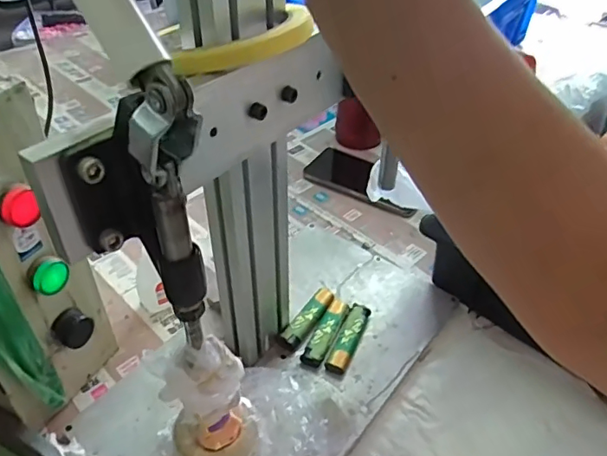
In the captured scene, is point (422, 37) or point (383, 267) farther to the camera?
point (383, 267)

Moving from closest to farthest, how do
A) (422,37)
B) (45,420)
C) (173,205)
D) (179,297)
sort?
(422,37), (173,205), (179,297), (45,420)

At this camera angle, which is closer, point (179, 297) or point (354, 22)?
point (354, 22)

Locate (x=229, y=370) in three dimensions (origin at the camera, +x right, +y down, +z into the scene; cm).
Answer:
(-4.6, 9.0, 32.5)

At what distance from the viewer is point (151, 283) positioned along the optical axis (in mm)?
532

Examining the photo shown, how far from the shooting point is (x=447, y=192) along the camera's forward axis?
22.2 cm

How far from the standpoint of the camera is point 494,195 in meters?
0.21

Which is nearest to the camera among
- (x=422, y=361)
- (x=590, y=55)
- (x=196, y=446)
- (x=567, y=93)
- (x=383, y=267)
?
(x=196, y=446)

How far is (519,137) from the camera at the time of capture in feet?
0.64

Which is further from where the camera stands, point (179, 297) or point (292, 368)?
point (292, 368)

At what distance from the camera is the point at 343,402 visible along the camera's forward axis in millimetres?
464

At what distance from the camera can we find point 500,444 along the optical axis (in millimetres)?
448

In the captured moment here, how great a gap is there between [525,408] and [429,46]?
1.311 feet

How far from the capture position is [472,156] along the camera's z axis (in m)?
0.20

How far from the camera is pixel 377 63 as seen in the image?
19.4 centimetres

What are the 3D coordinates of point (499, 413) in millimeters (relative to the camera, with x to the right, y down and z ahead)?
(178, 168, 469)

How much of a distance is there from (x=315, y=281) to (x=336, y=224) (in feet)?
0.35

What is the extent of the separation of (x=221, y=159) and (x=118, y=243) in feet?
0.27

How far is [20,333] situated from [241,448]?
0.19 meters

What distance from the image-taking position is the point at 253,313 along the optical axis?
17.95 inches

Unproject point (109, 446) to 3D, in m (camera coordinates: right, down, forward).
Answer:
(-0.161, 0.181, 0.427)

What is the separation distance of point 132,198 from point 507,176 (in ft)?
0.57

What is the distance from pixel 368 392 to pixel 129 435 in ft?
0.69
